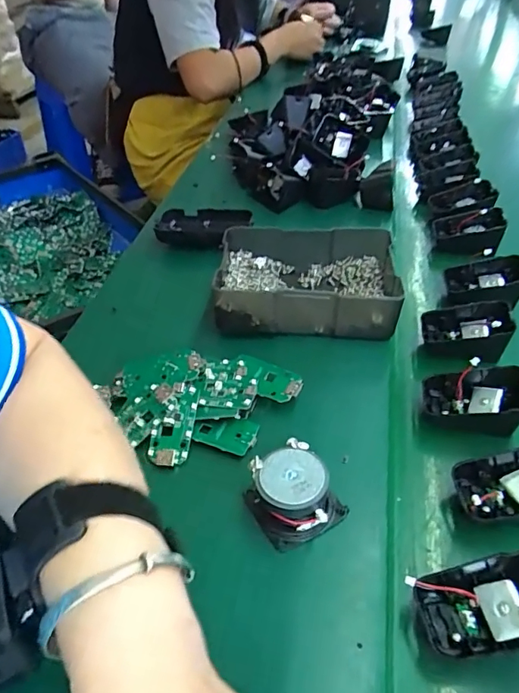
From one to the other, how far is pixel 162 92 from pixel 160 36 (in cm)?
11.0

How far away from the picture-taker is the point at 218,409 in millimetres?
370

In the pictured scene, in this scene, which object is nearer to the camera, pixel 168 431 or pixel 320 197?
pixel 168 431

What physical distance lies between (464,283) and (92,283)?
66.0 cm

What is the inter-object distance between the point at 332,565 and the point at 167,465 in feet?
0.43

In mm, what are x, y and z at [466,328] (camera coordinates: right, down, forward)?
(175, -14, 429)

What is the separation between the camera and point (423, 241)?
582 mm

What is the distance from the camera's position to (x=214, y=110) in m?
1.14

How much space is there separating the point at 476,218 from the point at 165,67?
83.4 cm

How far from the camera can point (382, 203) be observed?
2.041ft

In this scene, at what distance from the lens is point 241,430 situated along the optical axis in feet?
1.20

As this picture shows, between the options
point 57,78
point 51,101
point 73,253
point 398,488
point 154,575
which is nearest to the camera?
point 154,575

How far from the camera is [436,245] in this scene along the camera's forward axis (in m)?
0.56

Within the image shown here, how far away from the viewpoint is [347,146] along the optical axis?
668mm

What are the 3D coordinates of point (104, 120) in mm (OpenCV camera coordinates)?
(-493, -713, 1609)

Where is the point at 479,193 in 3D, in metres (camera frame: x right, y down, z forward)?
(0.251, -0.174, 0.592)

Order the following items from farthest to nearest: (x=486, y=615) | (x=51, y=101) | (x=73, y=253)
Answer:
1. (x=51, y=101)
2. (x=73, y=253)
3. (x=486, y=615)

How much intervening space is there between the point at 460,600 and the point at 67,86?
1.80 m

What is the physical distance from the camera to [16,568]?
0.717 ft

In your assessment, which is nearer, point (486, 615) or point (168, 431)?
point (486, 615)

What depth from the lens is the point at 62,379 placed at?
278 mm

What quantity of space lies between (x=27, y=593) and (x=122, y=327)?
0.49 metres

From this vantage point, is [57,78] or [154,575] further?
[57,78]
